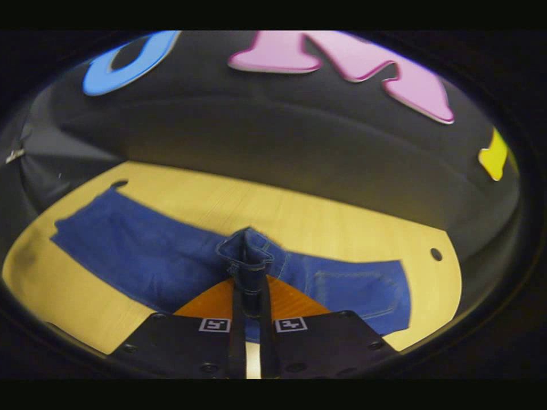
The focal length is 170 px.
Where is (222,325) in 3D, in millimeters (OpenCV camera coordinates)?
(-22, 65, 59)

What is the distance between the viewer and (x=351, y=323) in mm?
57

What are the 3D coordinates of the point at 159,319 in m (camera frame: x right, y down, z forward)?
(-0.055, 0.065, 0.052)

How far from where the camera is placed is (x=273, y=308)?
86mm

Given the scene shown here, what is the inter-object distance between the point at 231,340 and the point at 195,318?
0.085 feet

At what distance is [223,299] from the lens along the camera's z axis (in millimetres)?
94

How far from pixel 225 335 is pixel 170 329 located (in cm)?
2.7

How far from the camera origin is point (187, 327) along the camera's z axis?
5.1cm

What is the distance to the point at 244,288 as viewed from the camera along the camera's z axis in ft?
0.373

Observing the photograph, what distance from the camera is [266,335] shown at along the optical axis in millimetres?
59

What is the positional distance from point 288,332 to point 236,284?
2.84 inches

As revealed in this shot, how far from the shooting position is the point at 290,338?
0.169 ft

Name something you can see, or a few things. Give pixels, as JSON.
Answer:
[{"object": "bunched waistband", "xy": [244, 255]}, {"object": "jeans", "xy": [139, 255]}]

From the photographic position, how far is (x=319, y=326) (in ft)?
0.195
